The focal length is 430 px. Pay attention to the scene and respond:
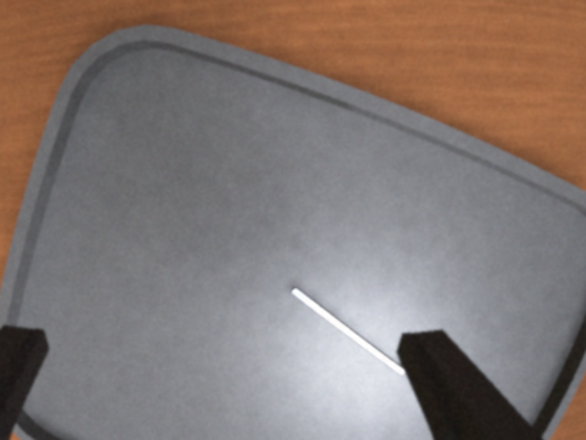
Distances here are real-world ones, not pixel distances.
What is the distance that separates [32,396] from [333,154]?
19.1 centimetres

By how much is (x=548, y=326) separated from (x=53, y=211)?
0.807ft

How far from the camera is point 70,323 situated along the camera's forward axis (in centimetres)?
17.9

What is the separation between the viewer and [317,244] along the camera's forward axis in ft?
0.595

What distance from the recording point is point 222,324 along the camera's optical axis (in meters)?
0.183

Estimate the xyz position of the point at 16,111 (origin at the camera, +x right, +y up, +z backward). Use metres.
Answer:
(-0.131, 0.050, -0.171)

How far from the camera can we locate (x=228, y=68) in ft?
0.565

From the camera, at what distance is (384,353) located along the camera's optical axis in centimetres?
18.8

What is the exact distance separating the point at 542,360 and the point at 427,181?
11.7 cm

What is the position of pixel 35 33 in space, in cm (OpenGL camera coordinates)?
(-12.3, 8.9, -16.8)

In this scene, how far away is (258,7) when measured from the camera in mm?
173

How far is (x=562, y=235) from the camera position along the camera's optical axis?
188 mm

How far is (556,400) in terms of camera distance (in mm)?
189
